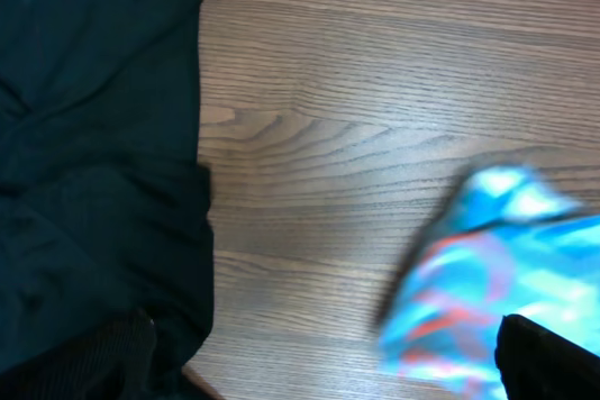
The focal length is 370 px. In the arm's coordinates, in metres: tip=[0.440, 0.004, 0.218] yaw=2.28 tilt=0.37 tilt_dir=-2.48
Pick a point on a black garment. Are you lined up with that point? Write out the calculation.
Black garment: at (89, 235)
Where the gripper would land: (319, 214)
Error right in the picture ≈ -0.190 m
Error up in the picture ≈ -0.016 m
Picture right, in the arm's axes = (cos(yaw), sin(yaw)) = (cos(2.28), sin(2.28)) = (-0.651, 0.759)
Picture up, in the arm's axes = (-sin(yaw), cos(yaw)) = (-0.759, -0.651)
Move = error right · picture right + error up · picture up = -0.190 · (-0.651, 0.759) + (-0.016) · (-0.759, -0.651) = (0.136, -0.134) m
Target = tip + move = (0.440, 0.004) + (0.136, -0.134) = (0.576, -0.130) m
Distance to move = √(0.136² + (-0.134)²) = 0.191 m
Lined up (within 0.02 m)? 0.191 ≥ 0.02, so no
